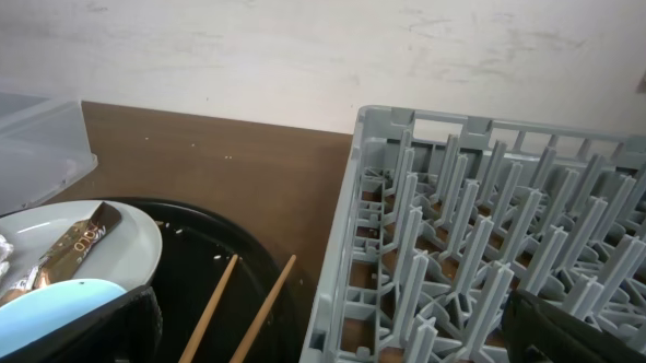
What's the camera depth reading for the surface at (575, 294)?
Its depth is about 22.7 centimeters.

The surface at (285, 200) and the surface at (602, 78): how much farther off is the second one?
7.0 centimeters more distance.

Does the surface at (438, 281) fall at a range of less than 20 centimeters from the camera? Write 1 for yes and 0 for no.
0

farther from camera: the surface at (186, 71) or the surface at (94, 346)?
It would be the surface at (186, 71).

Please report the distance between the lens and the surface at (198, 271).
I'd estimate 32.4 centimeters.

